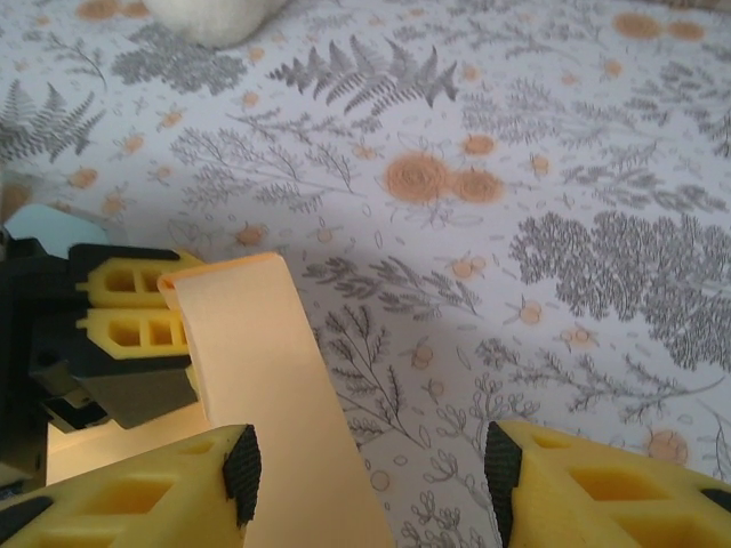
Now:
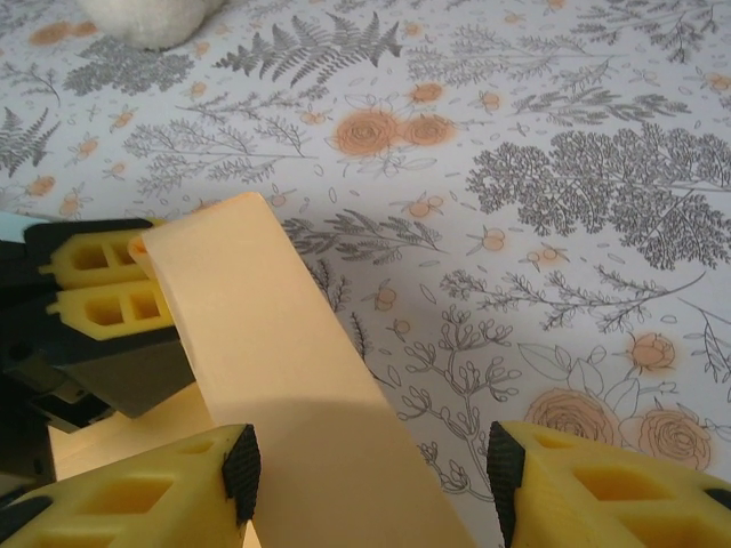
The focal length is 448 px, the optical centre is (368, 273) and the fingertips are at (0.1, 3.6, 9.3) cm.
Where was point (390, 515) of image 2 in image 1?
out of view
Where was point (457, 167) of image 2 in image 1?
[502, 230]
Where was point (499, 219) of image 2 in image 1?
[538, 292]
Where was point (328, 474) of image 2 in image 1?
out of view
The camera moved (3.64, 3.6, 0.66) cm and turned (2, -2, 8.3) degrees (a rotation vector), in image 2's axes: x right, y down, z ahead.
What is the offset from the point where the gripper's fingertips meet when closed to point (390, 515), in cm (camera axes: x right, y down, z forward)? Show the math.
Same point in image 1: out of view, so can't triangulate
Depth by eye ≈ 9.7 cm
Right of the camera = (x - centre x) * depth / focal length = (390 - 368) * 9.7 / 448 = 0.5 cm
Down from the camera = (y - centre y) * depth / focal length = (515 - 273) * 9.7 / 448 = 5.2 cm
From the fingertips = (right, down, depth) - fingertips = (0.5, 5.2, 9.7) - (0.1, 3.6, 9.3) = (0.4, 1.6, 0.4) cm
Between the fingers? maybe
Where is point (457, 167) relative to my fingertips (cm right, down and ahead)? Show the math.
Same point in image 1: (502, 230)
Lens distortion: small
With the camera's turn undone = (502, 230) rotated by (-2, 2, -8.3) degrees = (512, 225)
Parallax in y = 225 - 167 = 58 px
Pixels from centre = 225 - 273 = -48 px
Depth = (focal length * move down - pixels from centre * move ahead) / parallax = (448 * 3.6 - (-48) * 0.66) / 58 = (1612.8 - (-31.68)) / 58 = 1644.48 / 58 = 28.4 cm
Right of the camera = (x - centre x) * depth / focal length = (457 - 368) * 28.4 / 448 = 5.6 cm
Down from the camera = (y - centre y) * depth / focal length = (167 - 273) * 28.4 / 448 = -6.7 cm
From the fingertips = (right, down, depth) - fingertips = (5.6, -6.7, 28.4) - (0.1, 3.6, 9.3) = (5.5, -10.3, 19.1) cm
Between the fingers? no
